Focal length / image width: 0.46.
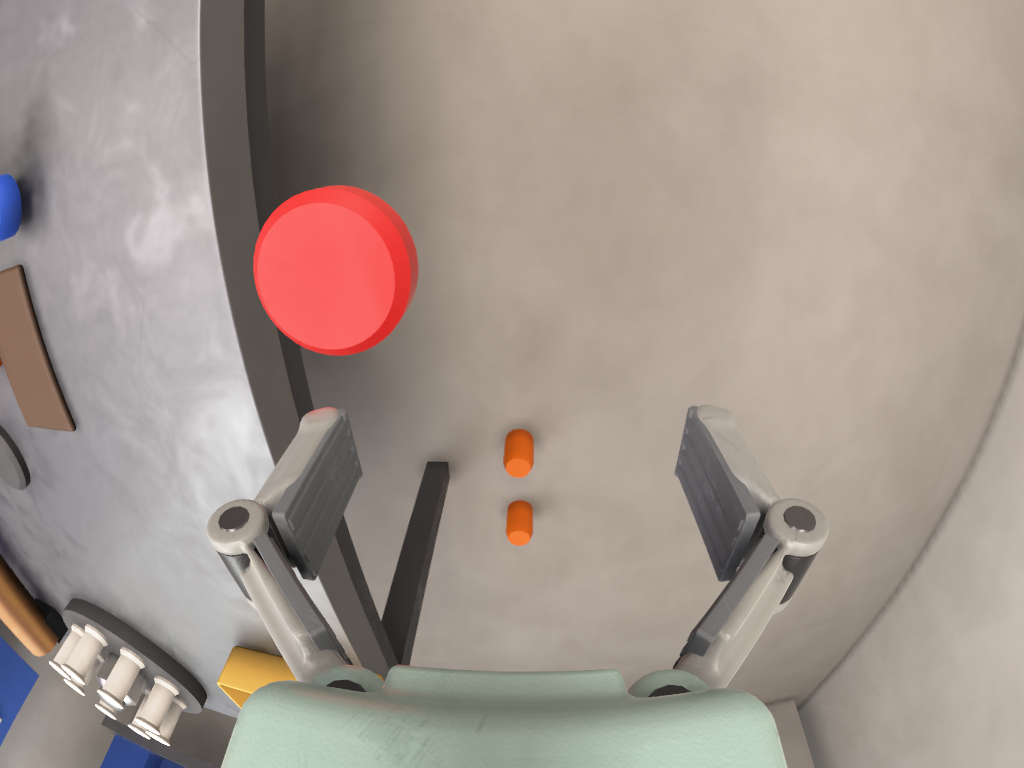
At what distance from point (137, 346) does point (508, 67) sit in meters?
0.805

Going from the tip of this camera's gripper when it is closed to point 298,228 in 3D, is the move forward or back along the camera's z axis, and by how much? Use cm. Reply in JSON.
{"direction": "forward", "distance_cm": 2.6}

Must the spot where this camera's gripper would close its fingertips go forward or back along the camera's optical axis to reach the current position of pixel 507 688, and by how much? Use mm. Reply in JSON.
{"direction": "back", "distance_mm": 82}

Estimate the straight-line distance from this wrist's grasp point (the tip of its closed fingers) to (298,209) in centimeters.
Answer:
11.8

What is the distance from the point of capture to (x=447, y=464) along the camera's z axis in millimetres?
1186

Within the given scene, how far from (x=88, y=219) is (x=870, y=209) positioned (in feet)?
4.311

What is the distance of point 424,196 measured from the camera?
0.892 metres

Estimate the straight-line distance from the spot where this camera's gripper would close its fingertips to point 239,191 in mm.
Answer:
246

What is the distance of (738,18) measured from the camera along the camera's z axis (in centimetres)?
67.6

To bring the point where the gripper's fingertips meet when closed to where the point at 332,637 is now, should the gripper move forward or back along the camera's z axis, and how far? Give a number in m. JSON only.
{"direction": "back", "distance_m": 0.064}

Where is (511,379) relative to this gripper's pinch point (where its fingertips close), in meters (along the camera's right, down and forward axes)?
(-0.003, -0.027, 0.943)

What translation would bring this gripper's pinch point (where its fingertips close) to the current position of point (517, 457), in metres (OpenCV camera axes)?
(0.011, 0.147, 0.912)

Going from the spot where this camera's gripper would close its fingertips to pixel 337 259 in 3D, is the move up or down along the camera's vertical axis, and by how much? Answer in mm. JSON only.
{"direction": "up", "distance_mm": 64}

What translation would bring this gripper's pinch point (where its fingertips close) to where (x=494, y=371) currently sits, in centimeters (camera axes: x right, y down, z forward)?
(-4.1, -4.5, 93.5)

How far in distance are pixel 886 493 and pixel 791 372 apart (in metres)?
0.719

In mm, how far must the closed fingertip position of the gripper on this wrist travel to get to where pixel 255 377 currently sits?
226

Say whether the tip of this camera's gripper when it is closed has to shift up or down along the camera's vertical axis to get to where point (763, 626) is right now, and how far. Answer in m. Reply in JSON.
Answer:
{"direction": "down", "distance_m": 0.029}

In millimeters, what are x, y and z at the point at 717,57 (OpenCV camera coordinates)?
(407, -646, 724)

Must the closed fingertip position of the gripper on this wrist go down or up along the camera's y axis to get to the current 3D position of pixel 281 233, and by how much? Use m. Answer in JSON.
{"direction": "up", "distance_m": 0.075}

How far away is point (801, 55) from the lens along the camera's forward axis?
2.277ft
